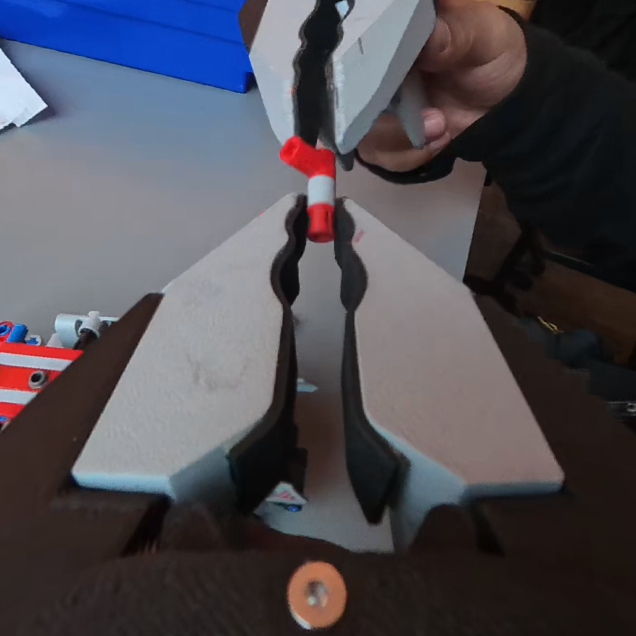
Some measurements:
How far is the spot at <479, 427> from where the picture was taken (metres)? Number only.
0.07
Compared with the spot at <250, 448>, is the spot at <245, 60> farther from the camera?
yes
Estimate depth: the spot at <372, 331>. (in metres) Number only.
0.09
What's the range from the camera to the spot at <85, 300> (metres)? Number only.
0.29
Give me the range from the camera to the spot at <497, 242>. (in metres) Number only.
1.33
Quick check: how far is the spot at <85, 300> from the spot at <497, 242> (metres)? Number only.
1.23
